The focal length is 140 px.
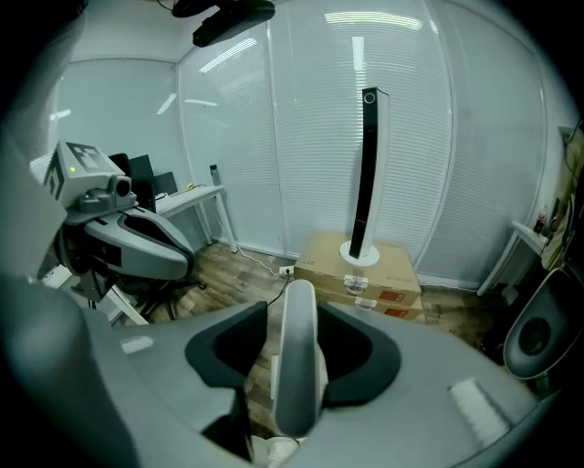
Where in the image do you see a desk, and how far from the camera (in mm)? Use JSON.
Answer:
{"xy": [196, 195], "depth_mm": 987}

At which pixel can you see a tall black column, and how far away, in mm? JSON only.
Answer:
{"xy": [364, 174], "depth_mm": 542}

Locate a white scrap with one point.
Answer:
(275, 450)

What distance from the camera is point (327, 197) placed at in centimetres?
95.4

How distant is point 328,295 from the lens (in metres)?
0.766

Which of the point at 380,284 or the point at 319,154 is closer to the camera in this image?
the point at 380,284

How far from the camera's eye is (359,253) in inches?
29.20

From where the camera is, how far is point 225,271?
1.300 m

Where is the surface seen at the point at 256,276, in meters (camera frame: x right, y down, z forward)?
(-0.312, 0.384, 1.230)

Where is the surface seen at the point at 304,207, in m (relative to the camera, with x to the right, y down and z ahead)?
(0.106, -0.216, 1.057)

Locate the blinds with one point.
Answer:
(430, 137)

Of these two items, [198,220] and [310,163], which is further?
[198,220]

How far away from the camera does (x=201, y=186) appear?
1329 millimetres

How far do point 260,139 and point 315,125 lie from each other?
0.414 m

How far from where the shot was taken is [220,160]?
43.98 inches

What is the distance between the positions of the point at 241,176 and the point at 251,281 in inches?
36.88

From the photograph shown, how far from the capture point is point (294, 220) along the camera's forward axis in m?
1.154

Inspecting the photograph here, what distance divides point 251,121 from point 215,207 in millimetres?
1008

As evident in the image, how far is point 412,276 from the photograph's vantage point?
600 millimetres

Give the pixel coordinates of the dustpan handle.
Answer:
(297, 365)

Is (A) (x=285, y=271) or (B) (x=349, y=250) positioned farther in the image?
(A) (x=285, y=271)

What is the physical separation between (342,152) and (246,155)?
73.3 centimetres
